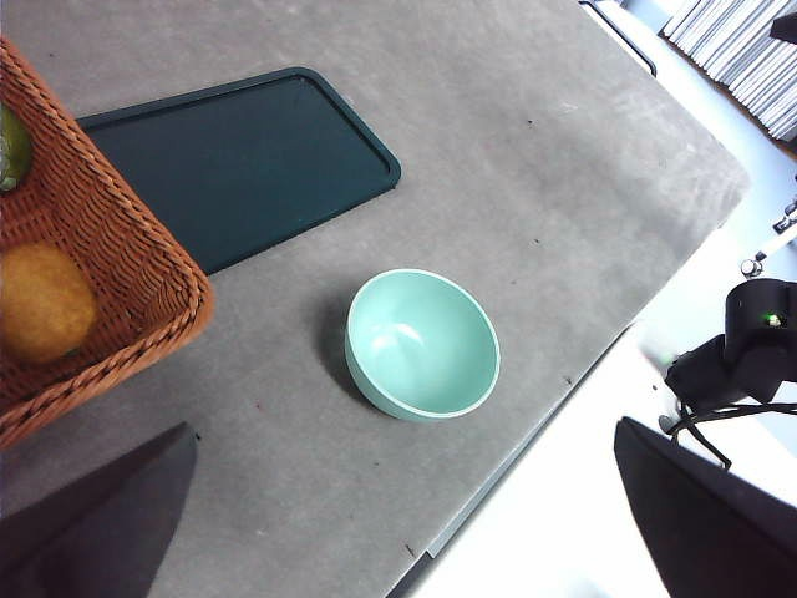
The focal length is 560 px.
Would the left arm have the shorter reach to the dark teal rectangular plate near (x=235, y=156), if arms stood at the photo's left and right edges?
Yes

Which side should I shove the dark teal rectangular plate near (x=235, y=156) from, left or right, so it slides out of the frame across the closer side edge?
Right

